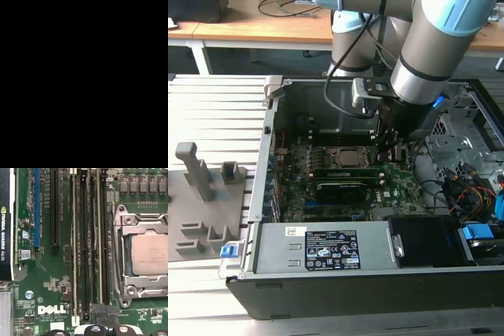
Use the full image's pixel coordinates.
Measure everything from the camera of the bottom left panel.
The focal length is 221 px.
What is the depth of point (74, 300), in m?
0.21
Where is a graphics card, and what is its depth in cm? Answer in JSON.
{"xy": [6, 216], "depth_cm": 14.9}
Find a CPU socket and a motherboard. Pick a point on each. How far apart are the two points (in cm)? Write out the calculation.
CPU socket: pixel (151, 255), depth ~ 21.9 cm
Motherboard: pixel (48, 294), depth ~ 21.3 cm
Offset in the image plane ~ 10.7 cm
Depth offset = 21.9 - 21.3 = 0.6 cm
Straight-line distance = sqrt(offset in the image plane**2 + depth offset**2) = sqrt(10.7**2 + 0.6**2) = 10.7 cm
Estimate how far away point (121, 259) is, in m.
0.22
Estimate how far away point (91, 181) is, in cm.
22.3
